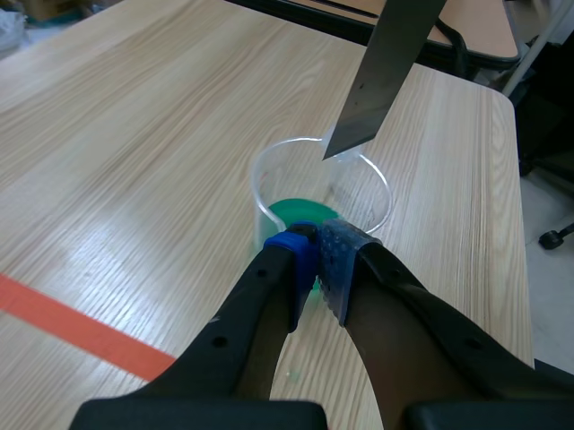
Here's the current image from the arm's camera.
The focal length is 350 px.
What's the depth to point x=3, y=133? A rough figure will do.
The camera is 334 millimetres from point x=3, y=133.
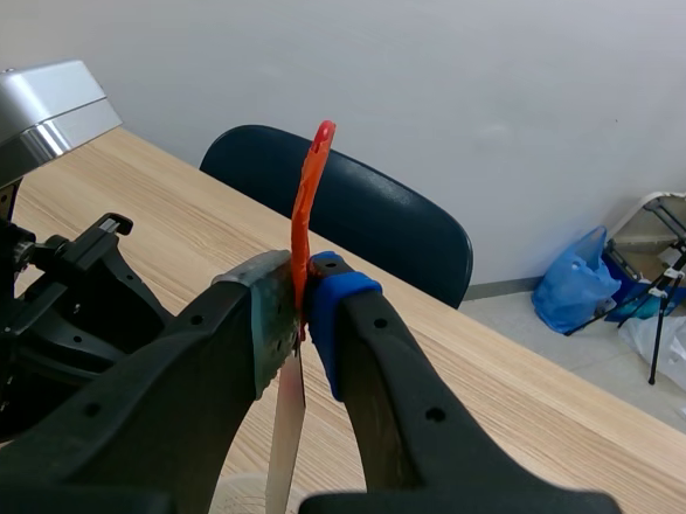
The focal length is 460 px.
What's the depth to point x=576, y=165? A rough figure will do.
The camera is 1532 millimetres from point x=576, y=165.
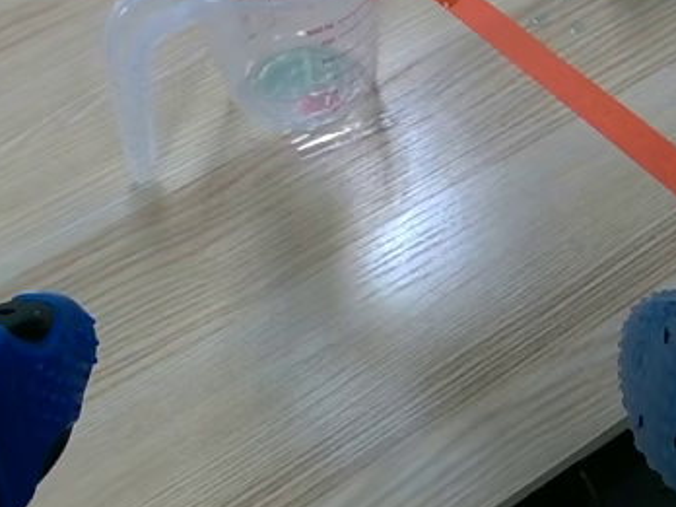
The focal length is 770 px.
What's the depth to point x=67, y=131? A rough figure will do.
The camera is 395 millimetres from point x=67, y=131.
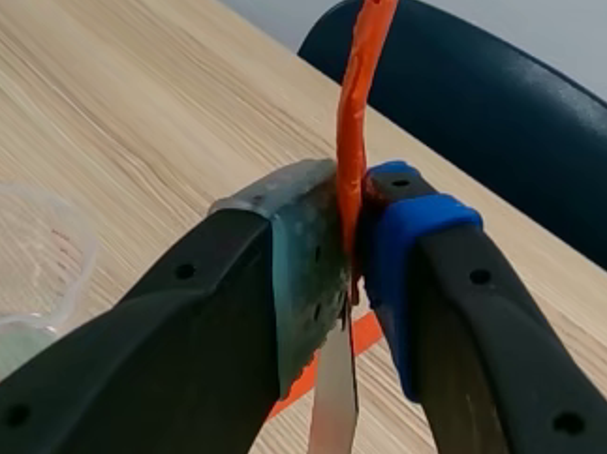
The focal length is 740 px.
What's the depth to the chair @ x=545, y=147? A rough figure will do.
The camera is 622 millimetres from the chair @ x=545, y=147.
